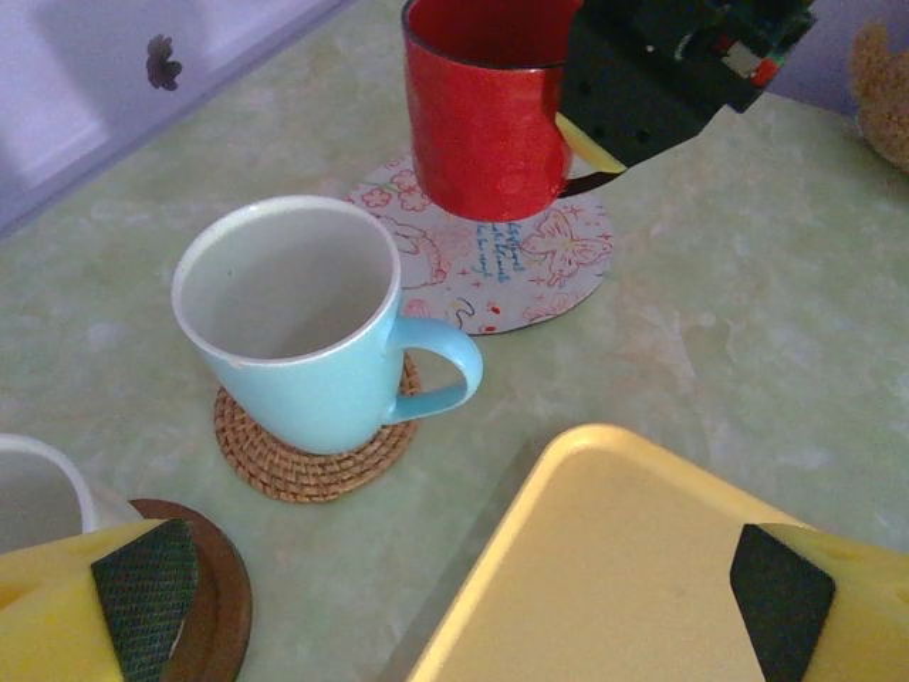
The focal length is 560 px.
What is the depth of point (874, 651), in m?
0.07
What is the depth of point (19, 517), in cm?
18.5
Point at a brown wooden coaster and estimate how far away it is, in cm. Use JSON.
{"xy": [209, 652], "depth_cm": 22.3}
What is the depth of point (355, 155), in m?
0.41
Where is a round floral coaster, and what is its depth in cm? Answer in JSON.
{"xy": [487, 277], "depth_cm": 34.6}
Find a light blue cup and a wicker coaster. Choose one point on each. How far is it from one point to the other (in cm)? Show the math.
Light blue cup: at (286, 291), depth ≈ 25.1 cm
Wicker coaster: at (289, 475), depth ≈ 27.0 cm
Difference in the image plane ≈ 8.7 cm
Depth difference = 27.0 - 25.1 = 1.9 cm
Straight-line distance = √(difference in the image plane² + depth difference²) = √(8.7² + 1.9²) = 8.9 cm
